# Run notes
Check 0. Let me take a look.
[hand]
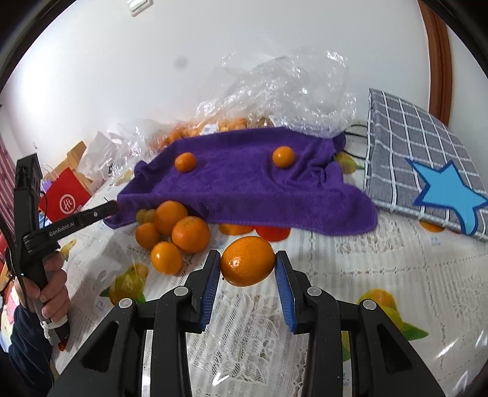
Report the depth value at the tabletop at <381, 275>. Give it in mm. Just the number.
128
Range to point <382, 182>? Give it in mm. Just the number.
182
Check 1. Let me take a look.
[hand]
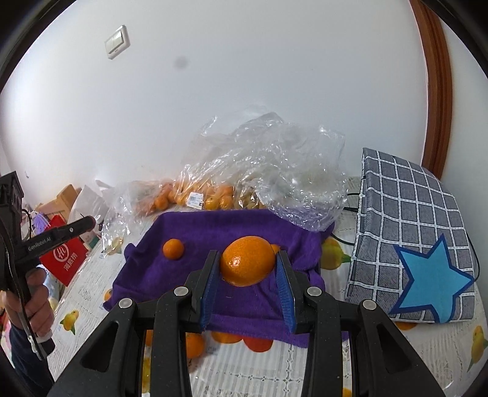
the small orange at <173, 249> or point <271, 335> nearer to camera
point <271, 335>
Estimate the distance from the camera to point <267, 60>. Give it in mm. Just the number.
310
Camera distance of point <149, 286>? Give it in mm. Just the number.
281
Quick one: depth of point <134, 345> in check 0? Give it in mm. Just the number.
47
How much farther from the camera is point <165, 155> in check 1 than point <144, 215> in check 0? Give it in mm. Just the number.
270
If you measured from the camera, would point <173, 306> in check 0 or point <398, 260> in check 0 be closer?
point <173, 306> in check 0
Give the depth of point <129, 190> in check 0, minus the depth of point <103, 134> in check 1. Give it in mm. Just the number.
-199
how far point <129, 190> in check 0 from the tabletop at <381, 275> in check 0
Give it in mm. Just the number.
370
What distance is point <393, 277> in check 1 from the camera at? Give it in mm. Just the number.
186
